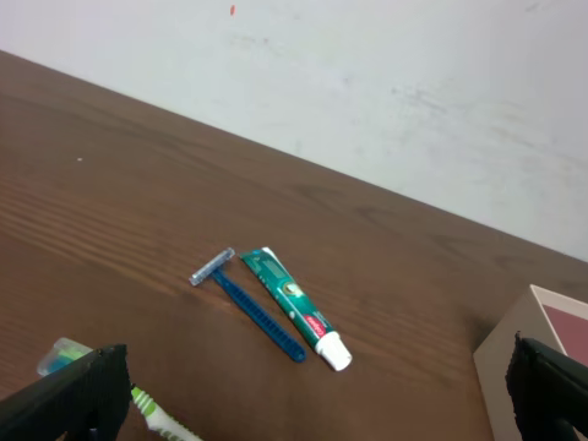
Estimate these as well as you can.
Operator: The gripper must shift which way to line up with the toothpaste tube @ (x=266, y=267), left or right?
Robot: left
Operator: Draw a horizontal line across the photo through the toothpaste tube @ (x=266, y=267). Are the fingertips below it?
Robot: yes
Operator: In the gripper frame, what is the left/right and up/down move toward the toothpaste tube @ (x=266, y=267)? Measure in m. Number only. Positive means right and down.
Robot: [-0.042, 0.124]
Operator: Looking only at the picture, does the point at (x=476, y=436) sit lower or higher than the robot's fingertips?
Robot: lower
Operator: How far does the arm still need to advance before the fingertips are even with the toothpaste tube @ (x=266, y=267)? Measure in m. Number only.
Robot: 0.235
